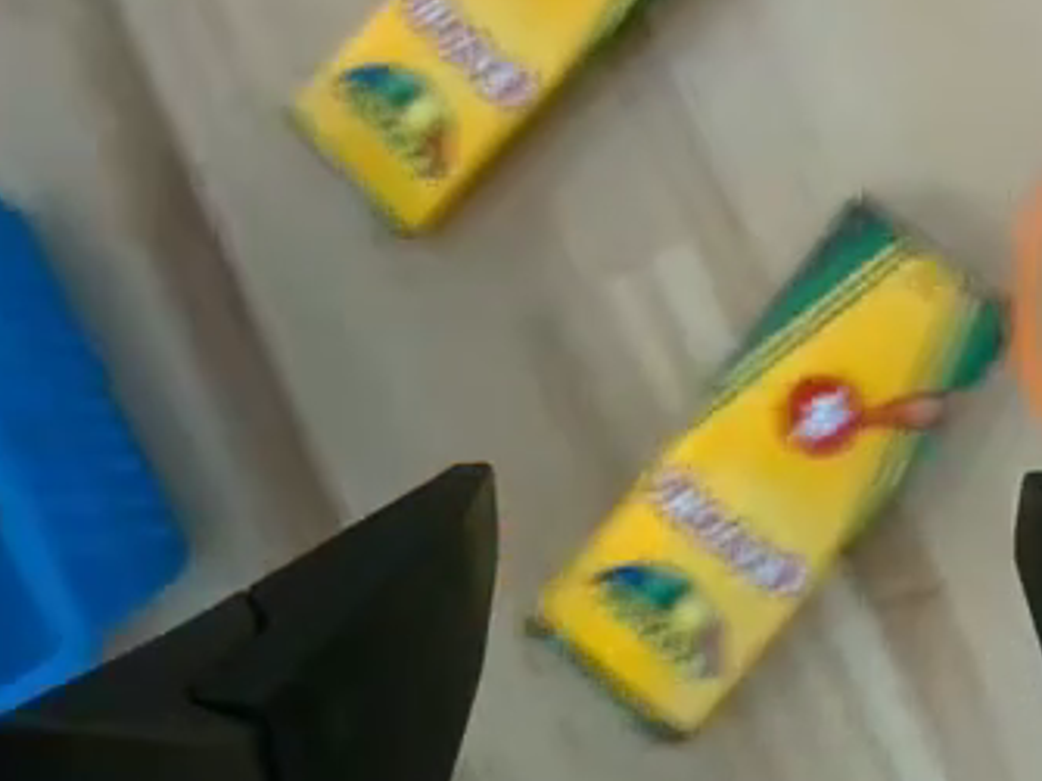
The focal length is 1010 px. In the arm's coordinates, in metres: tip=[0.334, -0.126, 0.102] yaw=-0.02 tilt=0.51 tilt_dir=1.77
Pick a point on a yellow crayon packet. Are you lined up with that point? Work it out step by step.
Yellow crayon packet: at (480, 35)
Where the gripper would land: (777, 521)
Gap right in the image ≈ -0.054 m
Gap up in the image ≈ 0.092 m
Image right, in the arm's axes = (cos(yaw), sin(yaw)) = (cos(-0.02), sin(-0.02)) = (1.000, -0.020)
Image up, in the arm's axes = (-sin(yaw), cos(yaw)) = (0.020, 1.000)
Move = gap right × image right + gap up × image up = -0.054 × (1.000, -0.020) + 0.092 × (0.020, 1.000) = (-0.052, 0.093) m
New position = tip + move = (0.334, -0.126) + (-0.052, 0.093) = (0.282, -0.033) m
Length of the move = √((-0.052)² + 0.093²) = 0.107 m
Lined up (within 0.02 m)? 0.107 ≥ 0.02, so no
